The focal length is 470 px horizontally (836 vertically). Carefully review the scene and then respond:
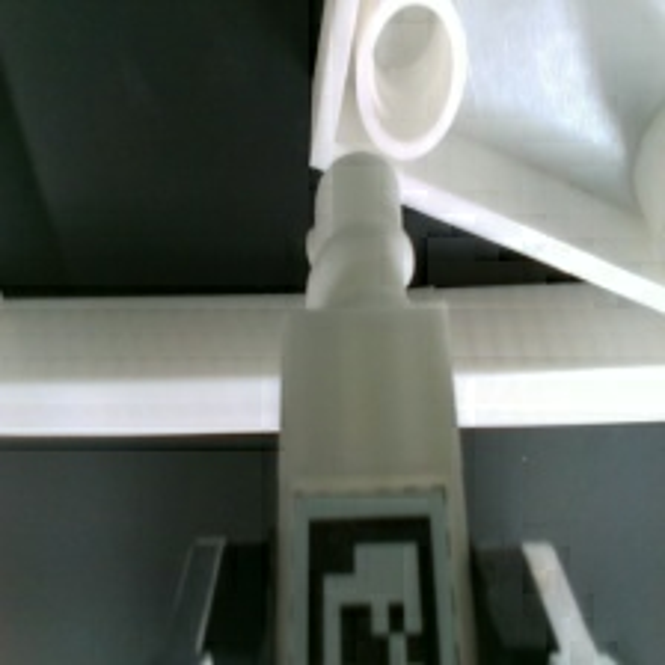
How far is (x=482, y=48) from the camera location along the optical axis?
165mm

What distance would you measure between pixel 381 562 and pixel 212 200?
0.473 ft

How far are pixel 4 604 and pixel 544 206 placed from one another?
1.241 feet

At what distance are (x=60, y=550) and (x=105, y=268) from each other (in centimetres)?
15.7

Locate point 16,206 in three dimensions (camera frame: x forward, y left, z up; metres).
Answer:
(0.195, 0.133, 0.028)

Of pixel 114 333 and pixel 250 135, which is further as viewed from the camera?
pixel 114 333

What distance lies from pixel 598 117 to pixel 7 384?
0.248m

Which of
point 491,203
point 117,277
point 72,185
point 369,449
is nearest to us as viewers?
point 369,449

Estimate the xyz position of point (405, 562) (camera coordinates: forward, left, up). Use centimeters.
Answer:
(7.2, -1.0, -2.0)

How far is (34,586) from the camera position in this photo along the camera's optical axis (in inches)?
12.75

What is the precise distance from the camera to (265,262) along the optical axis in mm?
207

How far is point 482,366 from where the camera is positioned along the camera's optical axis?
0.659 feet

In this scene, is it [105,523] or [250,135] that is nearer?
[250,135]

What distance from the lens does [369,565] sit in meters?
0.072

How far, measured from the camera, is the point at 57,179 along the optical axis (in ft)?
0.622

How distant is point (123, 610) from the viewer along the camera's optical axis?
1.110 ft

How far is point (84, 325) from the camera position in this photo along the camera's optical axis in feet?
0.698

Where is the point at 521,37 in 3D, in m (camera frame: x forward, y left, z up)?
(0.164, -0.064, 0.057)

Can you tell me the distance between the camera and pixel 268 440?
26.1cm

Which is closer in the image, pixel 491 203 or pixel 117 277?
pixel 491 203

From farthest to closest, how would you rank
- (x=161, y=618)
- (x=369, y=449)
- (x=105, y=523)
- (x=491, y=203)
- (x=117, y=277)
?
(x=161, y=618) > (x=105, y=523) > (x=117, y=277) > (x=491, y=203) > (x=369, y=449)

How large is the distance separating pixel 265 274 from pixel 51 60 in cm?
9.1
